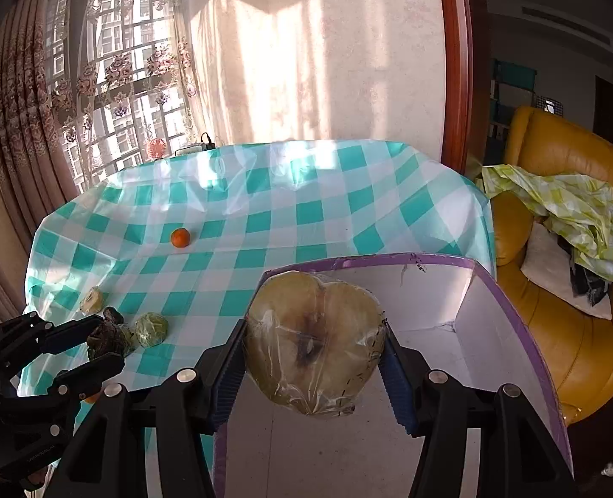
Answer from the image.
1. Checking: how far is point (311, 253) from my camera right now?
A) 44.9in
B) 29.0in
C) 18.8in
C) 18.8in
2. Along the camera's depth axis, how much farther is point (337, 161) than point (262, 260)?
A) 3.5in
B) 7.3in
A) 3.5in
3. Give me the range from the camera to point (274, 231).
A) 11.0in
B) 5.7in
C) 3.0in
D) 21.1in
D) 21.1in
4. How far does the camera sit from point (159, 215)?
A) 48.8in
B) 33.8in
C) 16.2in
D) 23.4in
D) 23.4in
